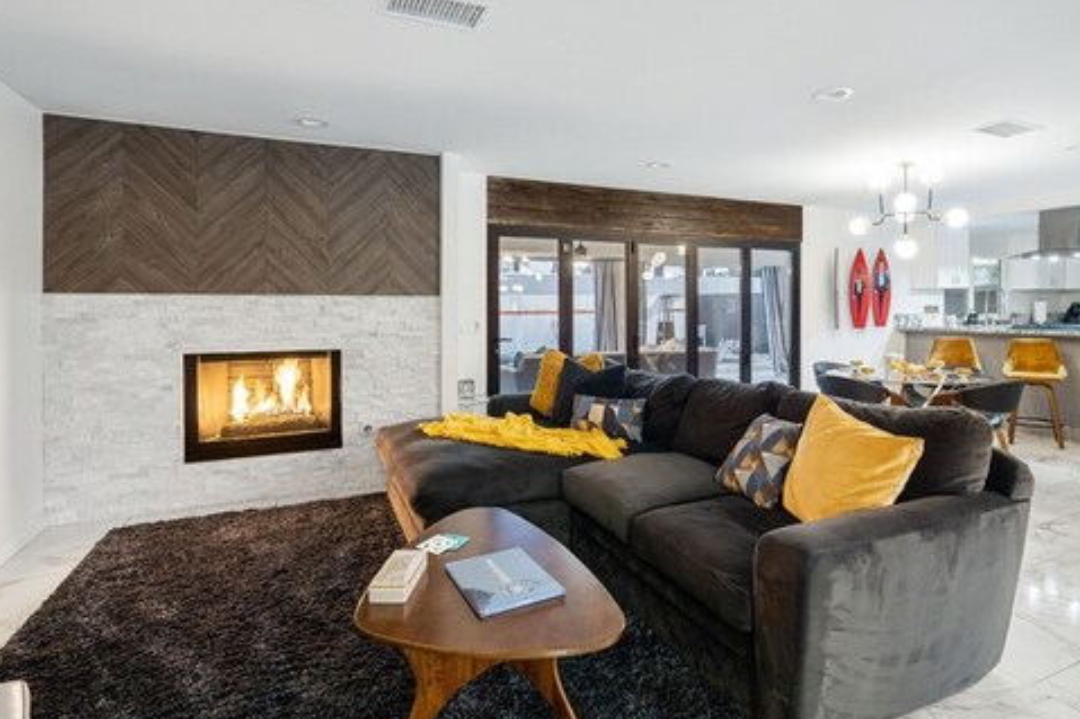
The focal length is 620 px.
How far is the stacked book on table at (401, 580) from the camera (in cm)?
182.8
